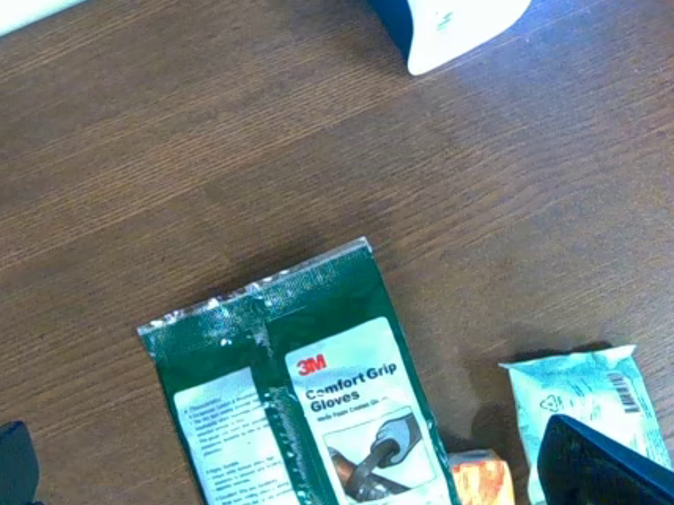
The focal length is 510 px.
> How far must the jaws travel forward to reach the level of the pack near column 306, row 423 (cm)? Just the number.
13.7
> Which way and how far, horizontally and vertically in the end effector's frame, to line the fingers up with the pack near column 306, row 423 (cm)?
0.9 right, 12.3 down
